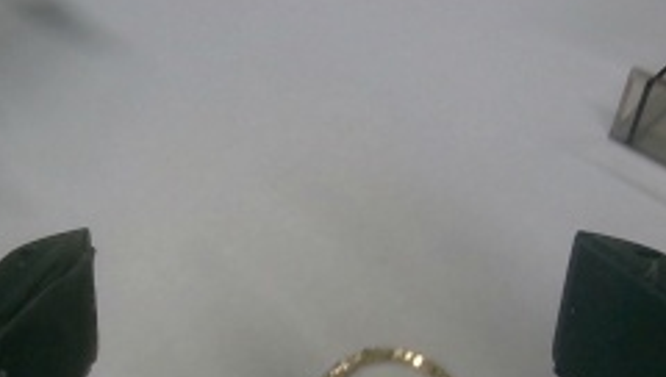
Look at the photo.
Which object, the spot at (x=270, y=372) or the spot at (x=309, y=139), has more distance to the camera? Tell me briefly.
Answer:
The spot at (x=309, y=139).
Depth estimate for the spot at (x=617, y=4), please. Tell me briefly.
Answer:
I'd estimate 26.3 centimeters.
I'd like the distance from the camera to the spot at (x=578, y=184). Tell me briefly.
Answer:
Looks like 20.8 centimeters.
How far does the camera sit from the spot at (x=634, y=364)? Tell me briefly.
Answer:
I'd estimate 8.1 centimeters.
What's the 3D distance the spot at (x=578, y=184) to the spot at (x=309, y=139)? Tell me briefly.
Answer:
Approximately 9.5 centimeters.
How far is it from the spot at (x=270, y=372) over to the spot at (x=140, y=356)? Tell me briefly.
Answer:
I get 4.3 centimeters.
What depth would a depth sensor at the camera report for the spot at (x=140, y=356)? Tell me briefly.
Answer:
It's roughly 18.4 centimeters from the lens.
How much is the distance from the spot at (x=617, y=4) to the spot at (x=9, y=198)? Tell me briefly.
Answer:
26.0 centimeters or so.
